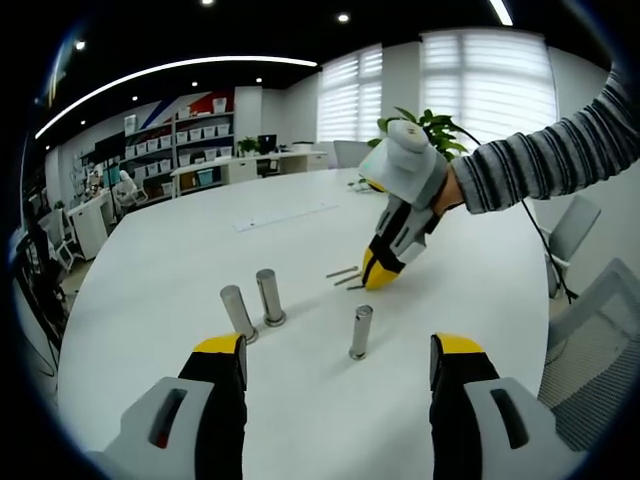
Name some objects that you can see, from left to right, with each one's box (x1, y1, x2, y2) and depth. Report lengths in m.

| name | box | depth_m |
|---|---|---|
| white storage bin | [160, 159, 171, 173] | 3.416 |
| white desk | [171, 151, 328, 198] | 2.485 |
| white storage bin | [176, 131, 188, 144] | 3.390 |
| white storage bin | [189, 128, 202, 141] | 3.556 |
| white storage bin | [212, 97, 227, 114] | 3.633 |
| silver metal cylinder | [220, 285, 258, 344] | 0.167 |
| silver metal cylinder | [256, 269, 286, 327] | 0.215 |
| white window blind | [317, 45, 382, 142] | 3.173 |
| silver metal cylinder | [349, 305, 373, 360] | 0.157 |

